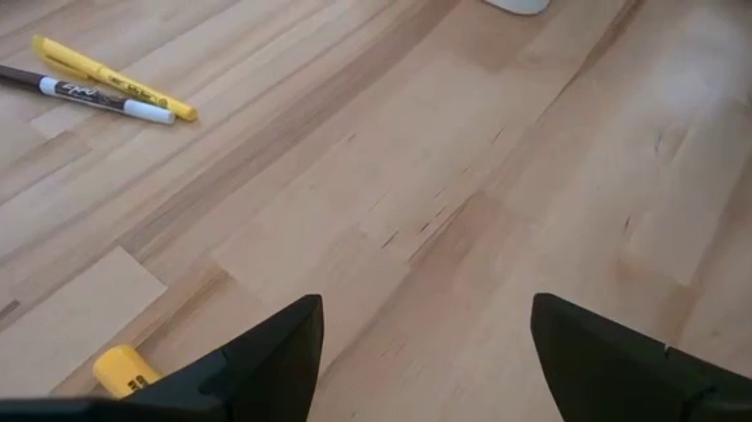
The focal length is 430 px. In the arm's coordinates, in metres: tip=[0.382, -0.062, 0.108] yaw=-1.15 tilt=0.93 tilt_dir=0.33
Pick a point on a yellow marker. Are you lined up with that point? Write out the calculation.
Yellow marker: pixel (61, 57)
Going straight down, the gripper lands at: (384, 412)
Gap right in the picture ≈ -0.229 m
Gap up in the picture ≈ 0.222 m
Picture right, in the arm's axes = (cos(yaw), sin(yaw)) = (cos(-1.15), sin(-1.15)) = (0.408, -0.913)
Picture up, in the arm's axes = (-sin(yaw), cos(yaw)) = (0.913, 0.408)
Move = gap right × picture right + gap up × picture up = -0.229 × (0.408, -0.913) + 0.222 × (0.913, 0.408) = (0.109, 0.300) m
Target = tip + move = (0.382, -0.062) + (0.109, 0.300) = (0.491, 0.238) m
Length of the move = √(0.109² + 0.300²) = 0.319 m
Lined up (within 0.02 m)? 0.319 ≥ 0.02, so no
